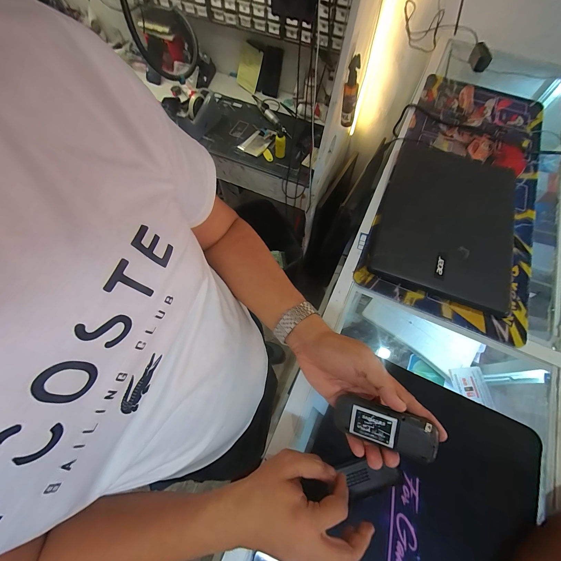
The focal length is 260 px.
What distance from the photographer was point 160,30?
3.688ft

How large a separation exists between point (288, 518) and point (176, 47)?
1608 mm

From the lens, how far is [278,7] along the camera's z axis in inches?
26.41

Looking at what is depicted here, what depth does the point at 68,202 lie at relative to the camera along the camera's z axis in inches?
6.25

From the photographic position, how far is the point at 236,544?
27.7cm

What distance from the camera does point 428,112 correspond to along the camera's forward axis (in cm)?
66.1

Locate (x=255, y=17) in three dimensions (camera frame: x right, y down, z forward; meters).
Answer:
(-0.086, -0.906, 0.894)

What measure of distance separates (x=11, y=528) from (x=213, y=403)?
0.166 meters

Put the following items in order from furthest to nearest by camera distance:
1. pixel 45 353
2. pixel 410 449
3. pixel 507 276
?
pixel 507 276
pixel 410 449
pixel 45 353

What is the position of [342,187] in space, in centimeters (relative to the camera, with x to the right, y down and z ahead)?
(31.1, -46.5, 130.5)

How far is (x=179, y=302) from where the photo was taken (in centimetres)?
24.9

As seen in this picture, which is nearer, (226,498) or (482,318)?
(226,498)

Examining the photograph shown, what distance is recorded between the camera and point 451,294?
1.461 feet

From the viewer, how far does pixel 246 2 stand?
0.875 metres

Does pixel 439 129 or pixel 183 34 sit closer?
pixel 439 129

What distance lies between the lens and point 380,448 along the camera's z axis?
11.41 inches

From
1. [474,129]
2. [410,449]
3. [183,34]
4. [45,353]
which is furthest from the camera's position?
[183,34]

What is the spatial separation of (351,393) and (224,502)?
0.605 ft

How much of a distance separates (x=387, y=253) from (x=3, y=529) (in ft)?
1.746

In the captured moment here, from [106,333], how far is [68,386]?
0.133ft

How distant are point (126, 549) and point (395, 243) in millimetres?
557

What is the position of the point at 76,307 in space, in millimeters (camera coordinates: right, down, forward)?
(-133, 18, 169)

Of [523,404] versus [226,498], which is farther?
[523,404]
